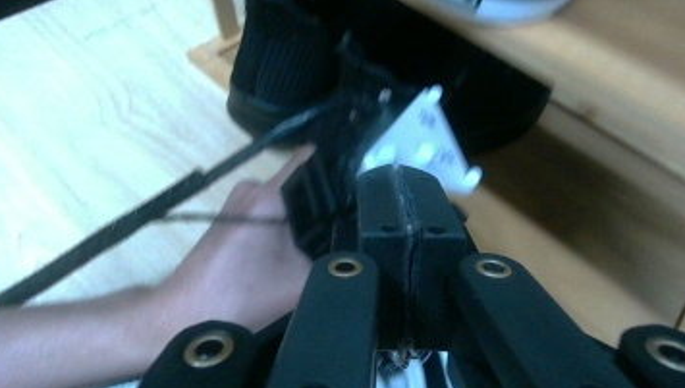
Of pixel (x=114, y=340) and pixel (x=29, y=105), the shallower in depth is pixel (x=114, y=340).
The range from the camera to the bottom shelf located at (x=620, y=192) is 334 millimetres.
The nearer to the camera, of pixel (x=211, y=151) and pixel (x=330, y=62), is pixel (x=330, y=62).
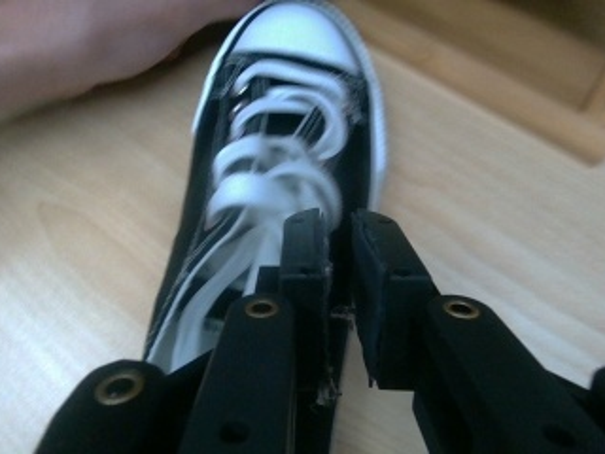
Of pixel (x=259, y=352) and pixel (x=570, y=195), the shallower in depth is pixel (x=259, y=352).
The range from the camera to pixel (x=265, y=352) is 62 millimetres.
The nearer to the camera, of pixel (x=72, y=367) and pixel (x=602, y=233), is pixel (x=72, y=367).
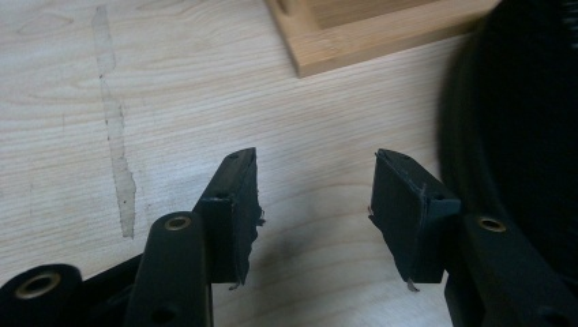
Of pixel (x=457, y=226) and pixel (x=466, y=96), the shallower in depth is pixel (x=457, y=226).
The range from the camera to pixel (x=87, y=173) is 138 millimetres.
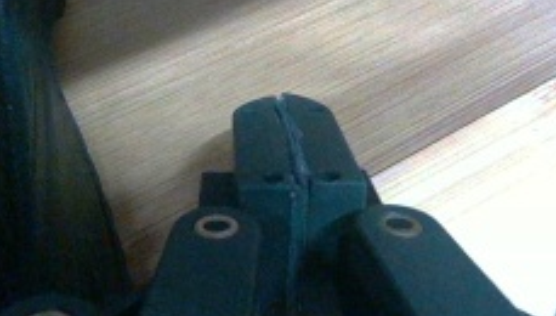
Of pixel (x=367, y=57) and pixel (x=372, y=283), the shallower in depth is pixel (x=372, y=283).
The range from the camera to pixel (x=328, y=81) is 132 millimetres.
